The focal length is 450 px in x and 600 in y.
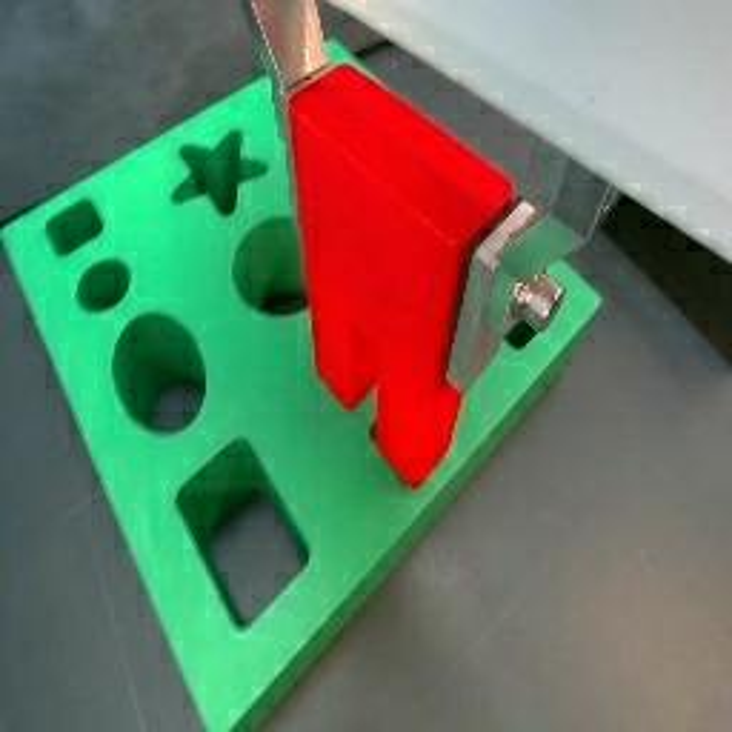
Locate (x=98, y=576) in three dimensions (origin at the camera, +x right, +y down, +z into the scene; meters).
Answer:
(-0.127, 0.076, 0.218)

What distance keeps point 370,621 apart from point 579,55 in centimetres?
19.7

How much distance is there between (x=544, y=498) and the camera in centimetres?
24.0

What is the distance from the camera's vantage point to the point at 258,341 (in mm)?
216

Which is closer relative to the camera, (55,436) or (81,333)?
(81,333)

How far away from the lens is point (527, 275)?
0.323 feet

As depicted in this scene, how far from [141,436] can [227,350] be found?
4.7 cm

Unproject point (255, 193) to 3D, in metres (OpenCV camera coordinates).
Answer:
(-0.058, -0.076, 0.256)

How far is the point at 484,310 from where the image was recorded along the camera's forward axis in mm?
111

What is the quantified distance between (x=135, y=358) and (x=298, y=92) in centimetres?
14.9

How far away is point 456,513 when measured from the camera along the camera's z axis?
0.773 feet

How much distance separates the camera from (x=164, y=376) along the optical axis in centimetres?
25.3

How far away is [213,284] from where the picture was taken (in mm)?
229

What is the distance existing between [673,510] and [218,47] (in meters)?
0.384

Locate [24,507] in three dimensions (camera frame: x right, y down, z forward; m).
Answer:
(-0.174, 0.054, 0.231)

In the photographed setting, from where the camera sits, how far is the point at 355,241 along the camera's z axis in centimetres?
13.2

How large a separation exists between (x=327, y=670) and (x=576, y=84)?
200mm

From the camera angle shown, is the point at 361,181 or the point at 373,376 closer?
the point at 361,181

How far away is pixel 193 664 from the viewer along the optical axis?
160 millimetres

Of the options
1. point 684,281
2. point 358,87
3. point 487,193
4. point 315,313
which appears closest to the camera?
point 487,193

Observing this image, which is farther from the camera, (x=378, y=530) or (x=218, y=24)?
(x=218, y=24)

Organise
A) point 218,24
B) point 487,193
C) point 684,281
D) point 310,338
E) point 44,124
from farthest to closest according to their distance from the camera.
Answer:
1. point 218,24
2. point 44,124
3. point 684,281
4. point 310,338
5. point 487,193

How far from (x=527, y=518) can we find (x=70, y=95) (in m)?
0.361
